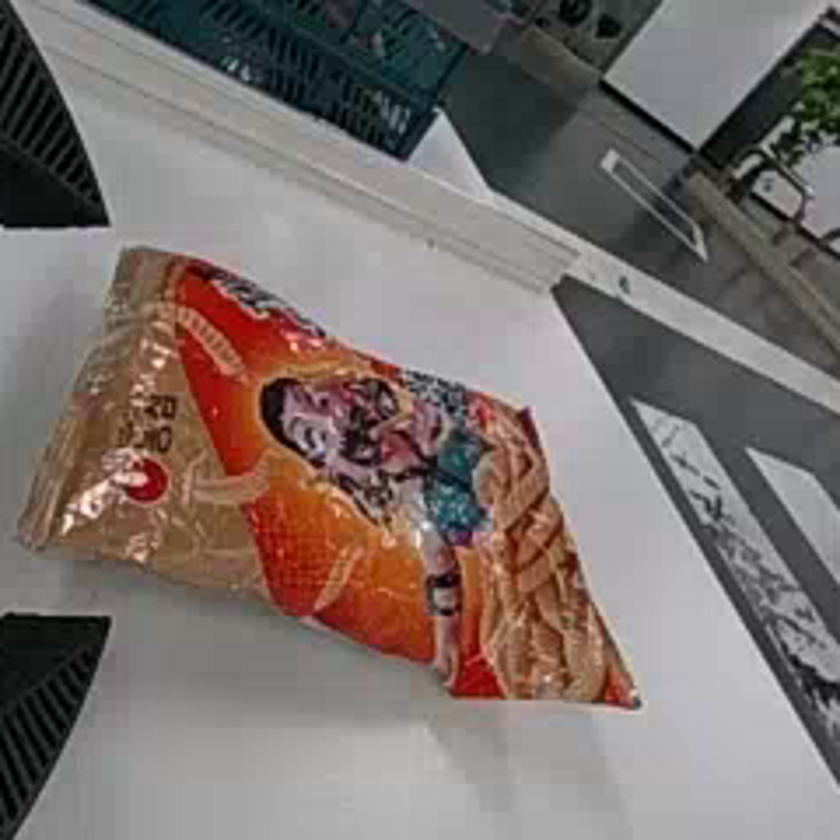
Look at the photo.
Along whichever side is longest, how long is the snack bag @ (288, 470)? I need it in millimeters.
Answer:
I'd guess 198 millimeters.
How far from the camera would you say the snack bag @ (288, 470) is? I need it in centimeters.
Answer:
I'd estimate 24.1 centimeters.
